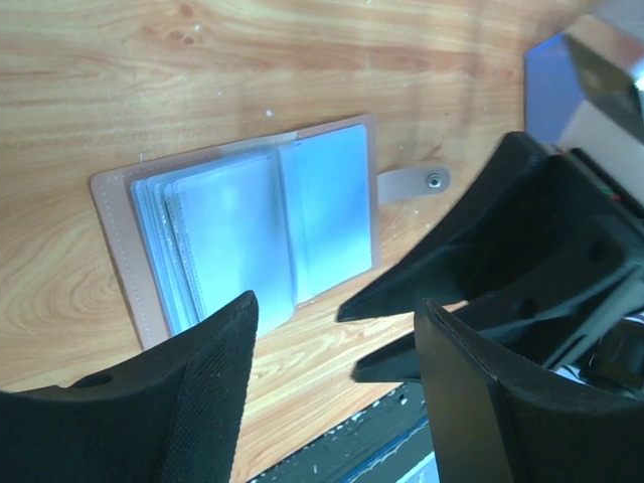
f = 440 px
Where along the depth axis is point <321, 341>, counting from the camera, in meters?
0.298
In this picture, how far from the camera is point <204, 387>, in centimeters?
9.2
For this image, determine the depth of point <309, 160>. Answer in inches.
9.3
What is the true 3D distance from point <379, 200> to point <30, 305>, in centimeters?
19.9
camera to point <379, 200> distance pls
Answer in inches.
11.4
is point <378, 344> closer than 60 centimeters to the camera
Yes
